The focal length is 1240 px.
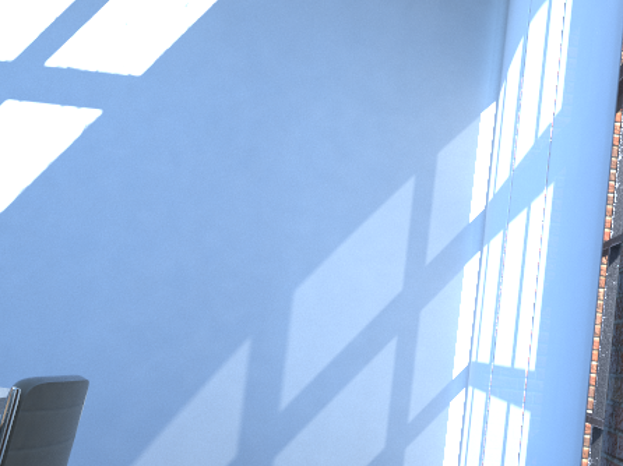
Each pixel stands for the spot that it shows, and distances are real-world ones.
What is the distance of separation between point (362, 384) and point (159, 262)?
1311mm

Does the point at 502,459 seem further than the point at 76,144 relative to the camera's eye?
No

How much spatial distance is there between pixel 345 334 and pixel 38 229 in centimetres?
181

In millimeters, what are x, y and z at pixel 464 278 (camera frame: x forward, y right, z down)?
(6822, 847, 251)

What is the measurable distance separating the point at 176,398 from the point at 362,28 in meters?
2.31

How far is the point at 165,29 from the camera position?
7039mm

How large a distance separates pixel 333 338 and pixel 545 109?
2.66m

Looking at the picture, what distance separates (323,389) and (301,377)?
0.46 ft

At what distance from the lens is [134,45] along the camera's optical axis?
23.1 ft

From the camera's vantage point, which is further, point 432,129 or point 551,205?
point 432,129

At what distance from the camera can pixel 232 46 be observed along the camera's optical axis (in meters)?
7.01

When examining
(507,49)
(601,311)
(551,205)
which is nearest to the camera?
(551,205)

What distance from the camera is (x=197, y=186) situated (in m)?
6.95

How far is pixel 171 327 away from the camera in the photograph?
688 cm

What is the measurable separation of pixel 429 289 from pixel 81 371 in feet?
6.48

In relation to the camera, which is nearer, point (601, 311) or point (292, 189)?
point (601, 311)

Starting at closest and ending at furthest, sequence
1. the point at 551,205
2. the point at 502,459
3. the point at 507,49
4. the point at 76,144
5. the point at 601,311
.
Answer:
the point at 551,205 → the point at 502,459 → the point at 601,311 → the point at 507,49 → the point at 76,144

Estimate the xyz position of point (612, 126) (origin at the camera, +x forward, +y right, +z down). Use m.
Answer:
(3.01, 0.74, -0.26)

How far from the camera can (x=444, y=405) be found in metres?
6.76

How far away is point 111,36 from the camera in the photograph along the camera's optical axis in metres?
7.05

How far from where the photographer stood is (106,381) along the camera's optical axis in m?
6.88

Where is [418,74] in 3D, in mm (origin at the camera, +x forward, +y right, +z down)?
(6940, 602, -891)

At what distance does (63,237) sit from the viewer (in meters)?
6.96
